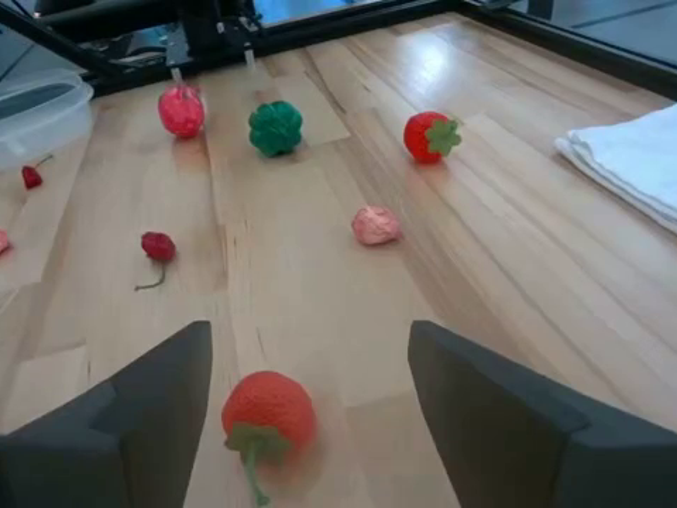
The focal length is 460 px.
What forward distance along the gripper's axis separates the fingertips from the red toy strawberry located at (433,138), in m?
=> Approximately 0.259m.
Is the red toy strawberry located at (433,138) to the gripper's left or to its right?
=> Pretty sure it's right.
